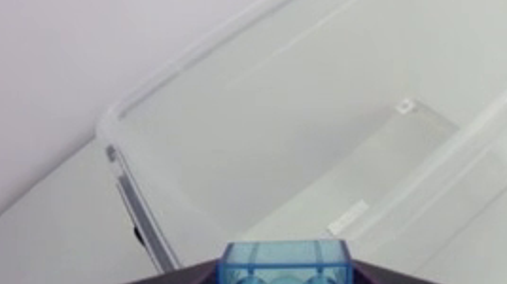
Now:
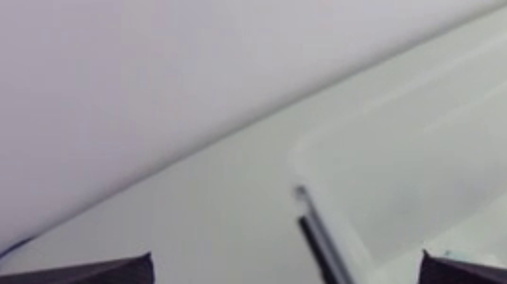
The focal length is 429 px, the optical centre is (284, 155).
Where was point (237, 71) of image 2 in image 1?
[94, 66]
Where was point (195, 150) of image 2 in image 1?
[71, 154]
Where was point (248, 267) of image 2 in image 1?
[122, 256]
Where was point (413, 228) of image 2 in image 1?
[275, 187]
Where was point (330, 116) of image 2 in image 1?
[191, 96]
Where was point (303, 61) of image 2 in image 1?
[159, 47]
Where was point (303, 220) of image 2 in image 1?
[116, 180]
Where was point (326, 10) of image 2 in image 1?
out of view
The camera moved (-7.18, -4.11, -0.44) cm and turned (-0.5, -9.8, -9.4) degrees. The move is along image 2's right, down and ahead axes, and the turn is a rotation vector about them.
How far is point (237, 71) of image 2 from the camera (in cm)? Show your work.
Match in image 1: (94, 66)
Lens distortion: too large to triangulate
Estimated depth ≈ 54.0 cm
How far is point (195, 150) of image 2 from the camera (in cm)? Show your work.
Match in image 1: (71, 154)
Lens distortion: too large to triangulate
Estimated depth ≈ 60.3 cm
